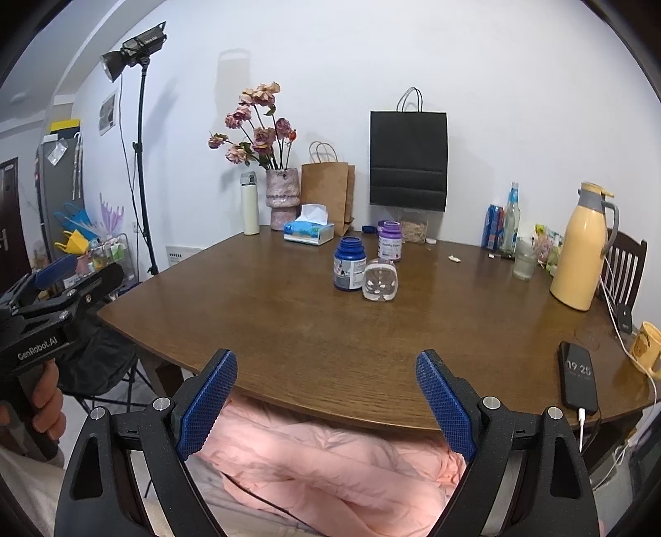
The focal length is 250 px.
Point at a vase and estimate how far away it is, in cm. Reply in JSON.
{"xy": [283, 187], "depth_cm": 86.9}
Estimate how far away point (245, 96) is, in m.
0.662
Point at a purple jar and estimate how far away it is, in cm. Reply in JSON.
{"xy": [391, 230], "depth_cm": 61.9}
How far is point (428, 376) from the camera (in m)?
0.097
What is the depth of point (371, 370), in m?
0.304
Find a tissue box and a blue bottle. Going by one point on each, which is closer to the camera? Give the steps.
Tissue box: pixel (297, 231), depth ≈ 77.9 cm
Blue bottle: pixel (350, 260), depth ≈ 47.2 cm
Comparison: 47.2 < 77.9
Closer: blue bottle
